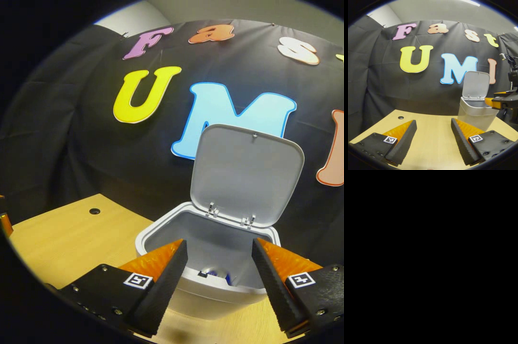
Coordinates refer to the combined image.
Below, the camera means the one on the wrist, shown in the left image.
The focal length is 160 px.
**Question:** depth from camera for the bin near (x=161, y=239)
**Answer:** I'd say 24 centimeters.

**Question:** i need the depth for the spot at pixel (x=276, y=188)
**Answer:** Around 21 centimeters.

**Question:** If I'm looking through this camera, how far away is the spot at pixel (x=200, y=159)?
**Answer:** It's about 28 centimeters away.

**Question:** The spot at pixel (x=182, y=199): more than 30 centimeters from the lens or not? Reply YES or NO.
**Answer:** YES

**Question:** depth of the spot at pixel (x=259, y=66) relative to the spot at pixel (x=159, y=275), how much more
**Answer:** Roughly 26 centimeters farther from the camera.

